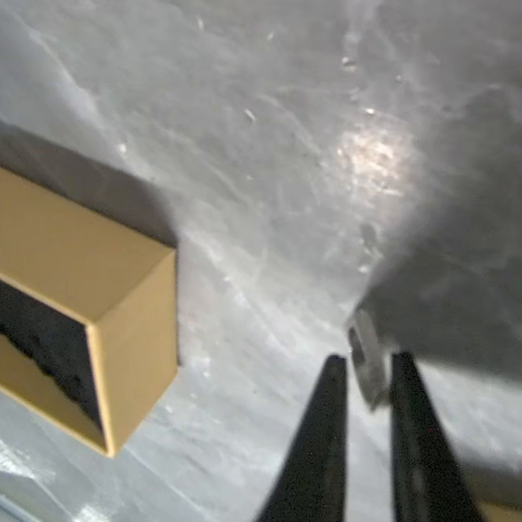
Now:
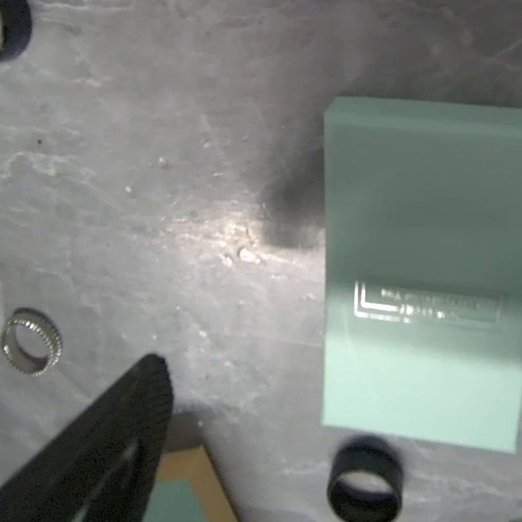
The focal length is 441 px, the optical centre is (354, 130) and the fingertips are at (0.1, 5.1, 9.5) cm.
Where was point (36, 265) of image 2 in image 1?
[449, 251]
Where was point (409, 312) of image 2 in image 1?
out of view
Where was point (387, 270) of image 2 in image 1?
out of view
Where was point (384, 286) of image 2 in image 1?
out of view
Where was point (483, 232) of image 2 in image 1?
out of view
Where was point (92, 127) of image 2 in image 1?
out of view
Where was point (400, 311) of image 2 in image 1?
out of view
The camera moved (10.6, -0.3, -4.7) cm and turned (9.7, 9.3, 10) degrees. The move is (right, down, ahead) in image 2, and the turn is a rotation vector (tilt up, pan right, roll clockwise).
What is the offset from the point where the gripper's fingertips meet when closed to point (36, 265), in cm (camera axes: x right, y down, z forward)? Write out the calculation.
Same point in image 1: (449, 251)
Lens distortion: small
Without the rotation = (449, 251) rotated by (-9.7, -9.3, -10) degrees = (406, 318)
Parallax in x = 406 − 36 = 370 px
Pixels from centre = 406 − 354 = 52 px
Depth = (focal length × move right − pixels from centre × move ahead) / parallax = (441 × 10.6 − 52 × (-4.7)) / 370 = (4674.6 − (-244.4)) / 370 = 4919 / 370 = 13.3 cm
Right of the camera ≈ -9.7 cm
Down from the camera ≈ 3.8 cm
From the fingertips = (right, down, depth) − fingertips = (-9.7, 3.8, 13.3) − (0.1, 5.1, 9.5) = (-9.8, -1.3, 3.8) cm
Between the fingers? no
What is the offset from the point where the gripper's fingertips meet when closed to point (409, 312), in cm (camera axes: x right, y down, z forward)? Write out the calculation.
Same point in image 1: out of view, so can't triangulate
Depth by eye ≈ 10.4 cm
Right of the camera ≈ 1.3 cm
Down from the camera ≈ 4.0 cm
From the fingertips = (right, down, depth) − fingertips = (1.3, 4.0, 10.4) − (0.1, 5.1, 9.5) = (1.2, -1.1, 0.9) cm
Between the fingers? maybe
